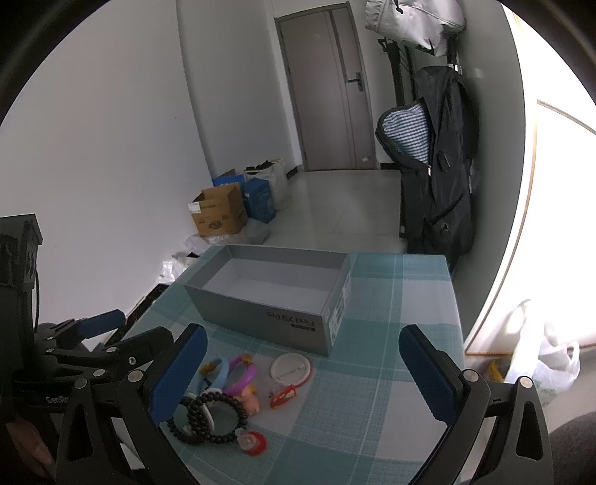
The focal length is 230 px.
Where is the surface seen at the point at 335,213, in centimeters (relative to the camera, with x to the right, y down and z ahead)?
(20.7, -30.7, 150.6)

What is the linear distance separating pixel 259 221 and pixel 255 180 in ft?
1.019

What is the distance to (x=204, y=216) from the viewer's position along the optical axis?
1143 millimetres

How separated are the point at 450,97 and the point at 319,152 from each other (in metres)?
2.310

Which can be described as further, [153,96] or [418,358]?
[153,96]

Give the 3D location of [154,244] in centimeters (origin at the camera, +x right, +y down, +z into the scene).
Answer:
(-77.1, -7.7, 99.9)

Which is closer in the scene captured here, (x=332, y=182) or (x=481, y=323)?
(x=481, y=323)

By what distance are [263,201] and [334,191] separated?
702 mm

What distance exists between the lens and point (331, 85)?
1.891m

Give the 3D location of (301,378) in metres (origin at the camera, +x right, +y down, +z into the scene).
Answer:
(-0.002, 0.113, 0.198)

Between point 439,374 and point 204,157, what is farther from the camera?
point 204,157

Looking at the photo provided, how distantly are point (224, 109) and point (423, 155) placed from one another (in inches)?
59.74

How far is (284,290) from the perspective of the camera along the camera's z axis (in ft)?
1.020

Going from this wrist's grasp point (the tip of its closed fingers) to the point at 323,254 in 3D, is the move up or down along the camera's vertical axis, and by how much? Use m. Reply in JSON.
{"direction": "up", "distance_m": 0.042}

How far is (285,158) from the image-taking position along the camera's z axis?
90.87 inches

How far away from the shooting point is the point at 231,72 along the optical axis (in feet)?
4.229

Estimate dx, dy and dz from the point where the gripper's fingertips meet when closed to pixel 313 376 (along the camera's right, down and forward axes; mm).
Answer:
(8, 76, 72)

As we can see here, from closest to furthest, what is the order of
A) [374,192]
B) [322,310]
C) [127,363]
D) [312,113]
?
[127,363]
[322,310]
[374,192]
[312,113]

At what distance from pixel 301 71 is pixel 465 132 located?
94.13 inches

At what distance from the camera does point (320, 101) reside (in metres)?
2.047

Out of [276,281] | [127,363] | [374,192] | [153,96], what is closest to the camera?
[127,363]

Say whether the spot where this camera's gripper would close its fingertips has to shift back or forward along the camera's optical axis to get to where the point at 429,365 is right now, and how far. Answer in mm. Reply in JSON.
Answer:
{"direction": "back", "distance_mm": 58}

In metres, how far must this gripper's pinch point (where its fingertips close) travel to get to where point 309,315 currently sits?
0.061

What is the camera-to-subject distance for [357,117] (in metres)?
2.035

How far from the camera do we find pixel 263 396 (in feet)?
0.621

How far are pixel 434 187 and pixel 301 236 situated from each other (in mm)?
960

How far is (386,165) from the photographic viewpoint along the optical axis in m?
2.237
